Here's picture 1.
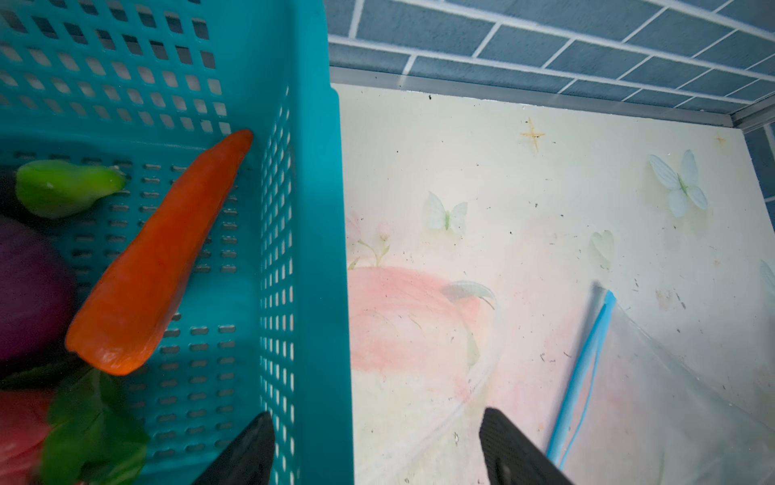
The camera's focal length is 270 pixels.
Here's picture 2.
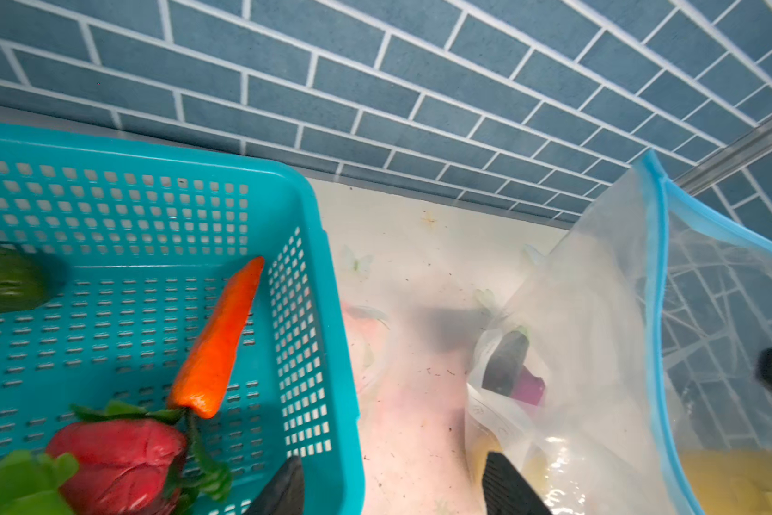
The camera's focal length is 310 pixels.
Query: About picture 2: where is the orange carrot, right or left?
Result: Left
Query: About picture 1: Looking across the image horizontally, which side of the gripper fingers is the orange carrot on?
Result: Left
